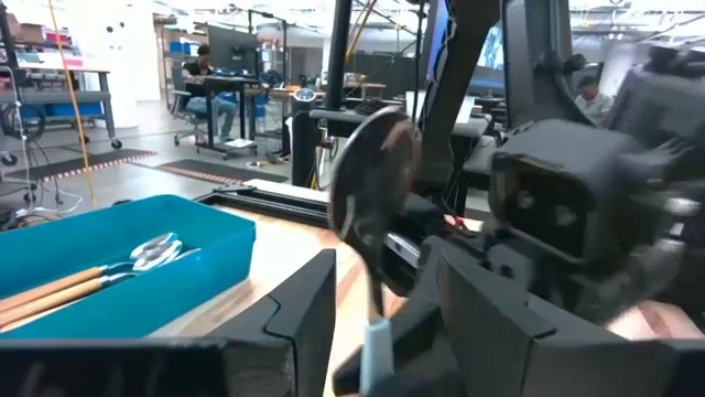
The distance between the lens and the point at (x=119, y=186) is 3176 millimetres.
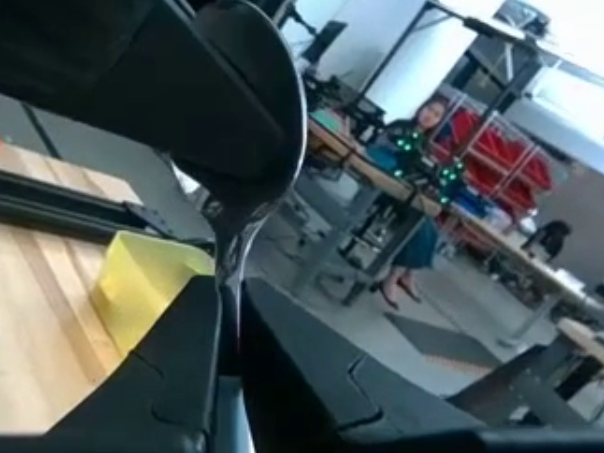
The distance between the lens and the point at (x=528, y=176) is 5835 millimetres.
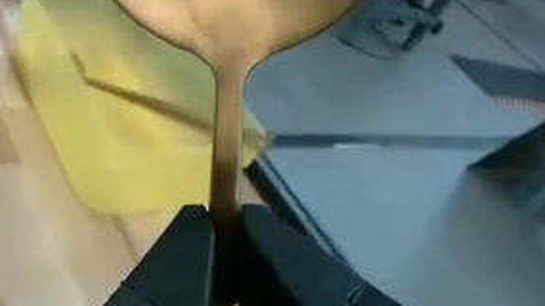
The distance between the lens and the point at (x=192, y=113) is 441 millimetres.
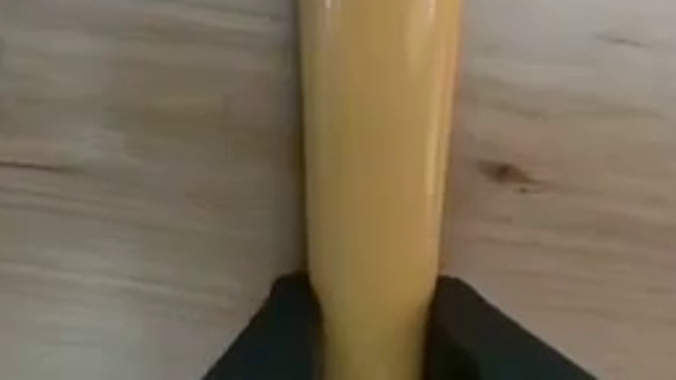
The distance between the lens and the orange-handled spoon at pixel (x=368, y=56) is 81 millimetres.
